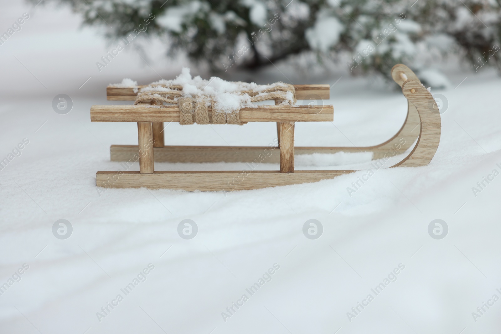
Along whichever side is longest, how long is the wooden crossbar at (245, 115) (centimetres)?
Around 26.7cm long.
